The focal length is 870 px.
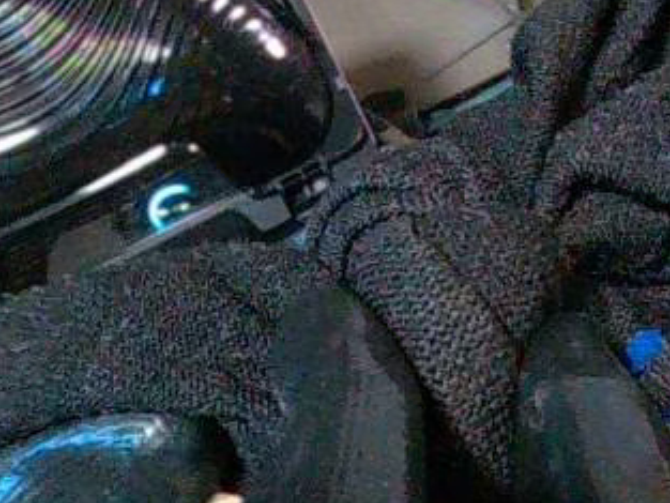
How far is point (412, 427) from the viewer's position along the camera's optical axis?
2.77 inches

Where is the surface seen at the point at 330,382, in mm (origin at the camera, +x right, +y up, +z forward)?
(0, -11, 74)

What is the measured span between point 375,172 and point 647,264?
33 mm

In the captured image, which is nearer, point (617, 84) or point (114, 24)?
point (617, 84)

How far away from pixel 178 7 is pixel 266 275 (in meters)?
0.634

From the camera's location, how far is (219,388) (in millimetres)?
101

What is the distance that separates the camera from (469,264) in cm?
8.7

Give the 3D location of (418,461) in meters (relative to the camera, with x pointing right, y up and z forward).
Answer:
(0.007, -0.017, 0.068)

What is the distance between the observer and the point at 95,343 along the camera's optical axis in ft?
0.357

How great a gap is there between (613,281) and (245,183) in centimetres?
68.9

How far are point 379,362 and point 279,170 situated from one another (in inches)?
27.51

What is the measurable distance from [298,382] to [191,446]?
0.032 meters

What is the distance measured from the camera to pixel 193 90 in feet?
2.370

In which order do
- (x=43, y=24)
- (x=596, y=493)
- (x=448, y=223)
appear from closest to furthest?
(x=596, y=493)
(x=448, y=223)
(x=43, y=24)

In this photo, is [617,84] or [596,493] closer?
[596,493]

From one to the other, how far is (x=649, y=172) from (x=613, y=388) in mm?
32

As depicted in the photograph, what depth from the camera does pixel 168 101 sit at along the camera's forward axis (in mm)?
724

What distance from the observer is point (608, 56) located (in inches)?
4.10

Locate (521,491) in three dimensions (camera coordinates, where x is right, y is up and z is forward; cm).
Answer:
(1.6, -2.0, 7.2)

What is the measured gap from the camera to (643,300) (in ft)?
0.311

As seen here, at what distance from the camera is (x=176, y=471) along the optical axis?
0.102 m

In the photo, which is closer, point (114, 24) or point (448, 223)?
point (448, 223)

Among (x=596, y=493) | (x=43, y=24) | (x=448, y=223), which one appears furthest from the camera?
(x=43, y=24)
